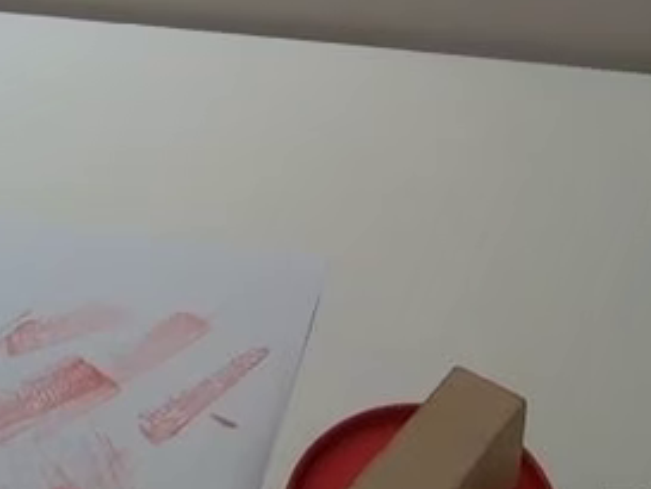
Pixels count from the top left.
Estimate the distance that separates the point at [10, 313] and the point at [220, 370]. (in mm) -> 67
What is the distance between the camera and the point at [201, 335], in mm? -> 271
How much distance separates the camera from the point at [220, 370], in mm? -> 262
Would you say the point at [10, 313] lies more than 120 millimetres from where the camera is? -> yes
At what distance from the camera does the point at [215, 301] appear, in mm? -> 280
